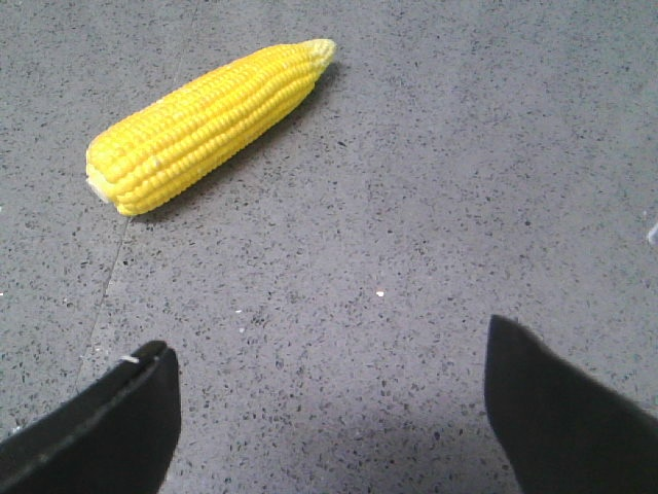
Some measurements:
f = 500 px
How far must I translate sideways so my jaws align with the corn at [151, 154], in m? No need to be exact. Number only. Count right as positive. -0.10
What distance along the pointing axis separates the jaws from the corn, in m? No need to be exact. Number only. 0.17
